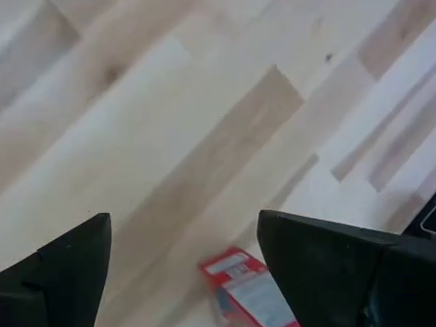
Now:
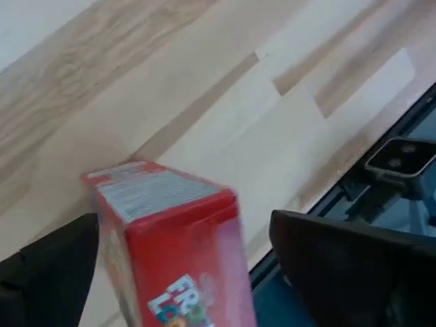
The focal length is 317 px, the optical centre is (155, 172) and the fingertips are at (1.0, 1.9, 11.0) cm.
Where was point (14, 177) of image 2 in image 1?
[154, 274]
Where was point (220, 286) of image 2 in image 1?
out of view
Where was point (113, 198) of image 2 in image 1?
[248, 305]
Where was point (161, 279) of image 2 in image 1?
out of view
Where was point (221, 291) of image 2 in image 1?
out of view
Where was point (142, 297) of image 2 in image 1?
out of view
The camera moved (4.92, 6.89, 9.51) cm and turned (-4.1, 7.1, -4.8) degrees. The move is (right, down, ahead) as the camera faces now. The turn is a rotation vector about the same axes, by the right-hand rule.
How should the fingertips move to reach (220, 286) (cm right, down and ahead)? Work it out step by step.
In image 1: out of view, so can't triangulate
Estimated depth ≈ 12.8 cm
Right of the camera = (x - centre x) · depth / focal length = (220 - 155) · 12.8 / 317 = 2.6 cm
Down from the camera = (y - centre y) · depth / focal length = (286 - 172) · 12.8 / 317 = 4.6 cm
From the fingertips = (right, down, depth) - fingertips = (2.6, 4.6, 12.8) - (1.0, 1.9, 11.0) = (1.6, 2.7, 1.8) cm
Between the fingers? no
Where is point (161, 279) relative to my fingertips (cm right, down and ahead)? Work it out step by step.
In image 1: out of view, so can't triangulate
Estimated depth ≈ 11.8 cm
Right of the camera = (x - centre x) · depth / focal length = (161 - 155) · 11.8 / 317 = 0.2 cm
Down from the camera = (y - centre y) · depth / focal length = (279 - 172) · 11.8 / 317 = 4.0 cm
From the fingertips = (right, down, depth) - fingertips = (0.2, 4.0, 11.8) - (1.0, 1.9, 11.0) = (-0.8, 2.1, 0.8) cm
Between the fingers? no
